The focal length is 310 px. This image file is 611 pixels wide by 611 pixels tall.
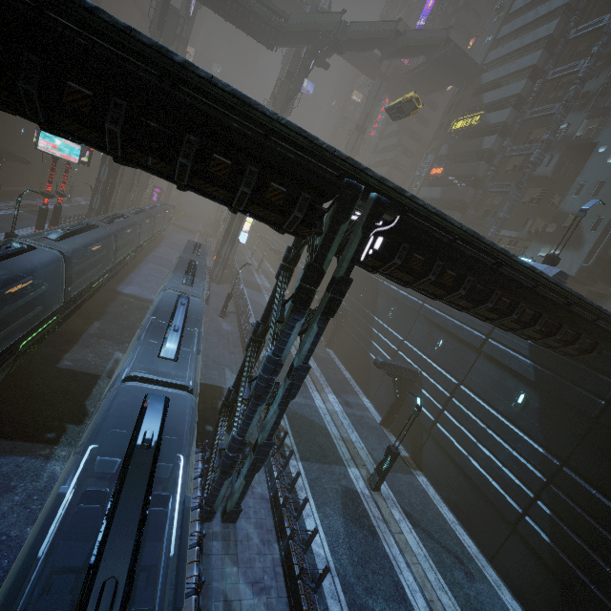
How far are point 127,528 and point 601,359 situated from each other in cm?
1733

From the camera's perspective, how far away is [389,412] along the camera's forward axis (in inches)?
864

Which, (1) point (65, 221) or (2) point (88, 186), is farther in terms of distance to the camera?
(2) point (88, 186)

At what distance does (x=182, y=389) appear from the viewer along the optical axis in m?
9.24

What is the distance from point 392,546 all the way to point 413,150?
62.9 m

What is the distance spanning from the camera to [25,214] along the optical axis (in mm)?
32188

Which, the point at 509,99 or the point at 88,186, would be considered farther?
the point at 88,186

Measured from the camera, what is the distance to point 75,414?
13711 millimetres

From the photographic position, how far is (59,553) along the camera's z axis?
5359mm

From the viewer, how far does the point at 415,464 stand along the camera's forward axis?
1945cm

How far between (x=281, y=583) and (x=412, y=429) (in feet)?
44.2

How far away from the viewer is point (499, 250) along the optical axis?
814 centimetres

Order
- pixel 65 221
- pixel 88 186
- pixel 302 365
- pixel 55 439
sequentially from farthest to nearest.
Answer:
pixel 88 186 > pixel 65 221 > pixel 55 439 > pixel 302 365

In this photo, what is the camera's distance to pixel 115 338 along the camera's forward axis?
20.4 meters

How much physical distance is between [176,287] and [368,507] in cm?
1578

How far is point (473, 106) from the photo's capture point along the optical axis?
39.4 meters

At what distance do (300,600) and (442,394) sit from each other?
45.1 feet

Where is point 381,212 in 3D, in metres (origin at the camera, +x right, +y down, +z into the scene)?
(2.08, -2.55, 8.37)

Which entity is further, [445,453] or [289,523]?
[445,453]

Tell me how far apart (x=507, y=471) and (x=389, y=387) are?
32.1 feet

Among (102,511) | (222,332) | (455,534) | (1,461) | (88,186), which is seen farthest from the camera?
(88,186)

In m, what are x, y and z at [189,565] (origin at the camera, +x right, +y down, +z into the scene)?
(-3.29, 7.38, 8.66)

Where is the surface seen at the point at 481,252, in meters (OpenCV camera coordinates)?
(5.82, -1.75, 10.09)
